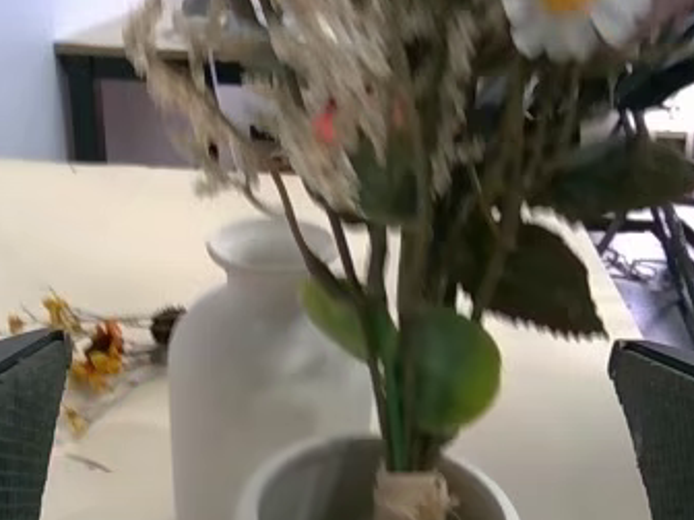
(1) Is the surface at [96, 450] farther from the camera than the surface at [412, 100], or is it the other way around?
Options: the surface at [96, 450] | the surface at [412, 100]
Solution: the surface at [96, 450]
(2) nearer the camera? the surface at [27, 457] or the surface at [379, 320]
Options: the surface at [27, 457] | the surface at [379, 320]
Solution: the surface at [27, 457]
(3) Let me know the depth of the surface at [253, 339].
Options: 262 millimeters | 109 millimeters | 169 millimeters
Solution: 262 millimeters
